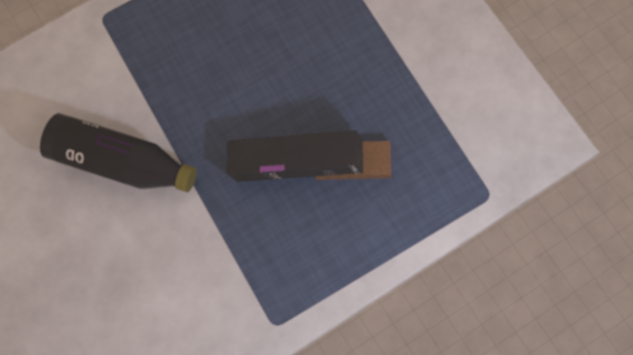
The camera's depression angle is 75 deg.
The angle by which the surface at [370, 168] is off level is 0 deg.
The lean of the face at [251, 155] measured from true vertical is 80 deg.
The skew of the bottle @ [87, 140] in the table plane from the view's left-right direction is 19 deg.
